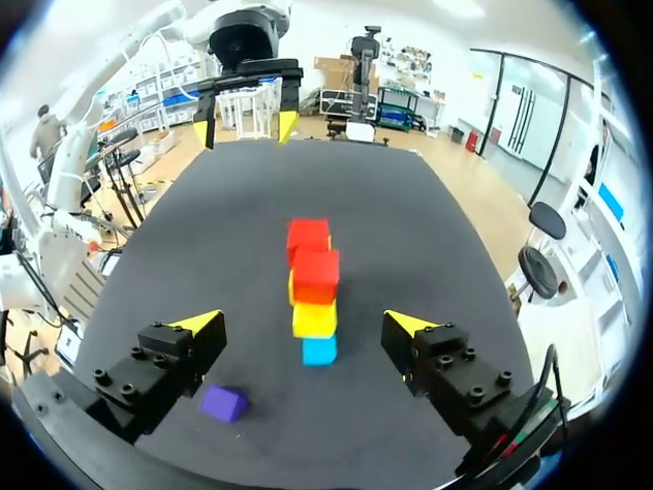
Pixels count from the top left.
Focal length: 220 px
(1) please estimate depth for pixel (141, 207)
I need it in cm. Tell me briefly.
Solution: Approximately 143.0 cm.
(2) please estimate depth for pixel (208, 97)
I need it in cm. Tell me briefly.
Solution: Approximately 19.3 cm.
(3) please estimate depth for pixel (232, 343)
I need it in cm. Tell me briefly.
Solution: Approximately 20.7 cm.
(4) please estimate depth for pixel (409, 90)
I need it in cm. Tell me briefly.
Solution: Approximately 324.4 cm.
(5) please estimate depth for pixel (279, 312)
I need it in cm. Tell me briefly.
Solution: Approximately 24.1 cm.
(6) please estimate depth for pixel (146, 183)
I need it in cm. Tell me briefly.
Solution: Approximately 174.5 cm.
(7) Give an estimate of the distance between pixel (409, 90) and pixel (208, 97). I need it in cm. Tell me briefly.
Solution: 452.2 cm or so.
